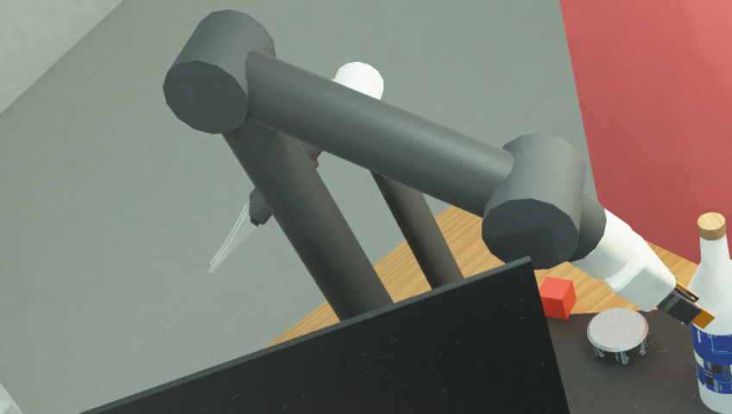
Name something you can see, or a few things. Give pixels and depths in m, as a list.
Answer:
- bottle (720, 304): 1.238 m
- cube (558, 297): 1.541 m

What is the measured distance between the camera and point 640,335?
1.451m

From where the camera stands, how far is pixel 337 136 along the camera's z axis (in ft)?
3.476

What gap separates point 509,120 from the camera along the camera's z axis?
3615mm

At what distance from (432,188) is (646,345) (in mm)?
572

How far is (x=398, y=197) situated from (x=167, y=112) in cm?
320.8

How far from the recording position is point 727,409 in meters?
1.347

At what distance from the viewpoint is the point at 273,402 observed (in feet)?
3.189

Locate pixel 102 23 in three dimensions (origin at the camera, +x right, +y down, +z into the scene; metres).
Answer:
(-1.333, -0.927, 5.273)

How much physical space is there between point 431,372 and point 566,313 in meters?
0.615

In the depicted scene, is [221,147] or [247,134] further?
[221,147]

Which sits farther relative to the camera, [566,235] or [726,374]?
[726,374]

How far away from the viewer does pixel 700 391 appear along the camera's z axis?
1373 mm

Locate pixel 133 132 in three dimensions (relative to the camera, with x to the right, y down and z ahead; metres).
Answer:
(-0.960, -0.308, 4.308)

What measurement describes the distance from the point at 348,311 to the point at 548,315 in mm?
416

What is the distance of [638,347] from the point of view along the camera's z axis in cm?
144.6

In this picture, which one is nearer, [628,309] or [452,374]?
[452,374]

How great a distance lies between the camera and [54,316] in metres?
3.481
